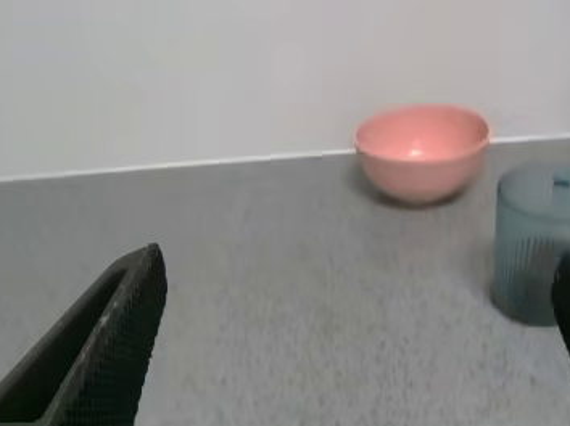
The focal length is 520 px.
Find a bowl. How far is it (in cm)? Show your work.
Pixel: (421, 143)
Opposite edges: (363, 166), (488, 141)
Apparent span = √((488 - 363)² + (166 - 141)²) = 127 px
Actual span ≈ 13.9 cm
Depth = focal length · actual span / apparent span = 520 · 13.9 / 127 = 56.9 cm
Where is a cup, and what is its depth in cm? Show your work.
Pixel: (559, 200)
Opposite edges: (546, 324), (562, 166)
Apparent span = √((562 - 546)² + (324 - 166)²) = 159 px
Actual span ≈ 12.8 cm
Depth = focal length · actual span / apparent span = 520 · 12.8 / 159 = 41.9 cm
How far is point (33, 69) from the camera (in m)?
0.672
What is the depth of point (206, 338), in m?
0.455
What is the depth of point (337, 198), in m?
0.618
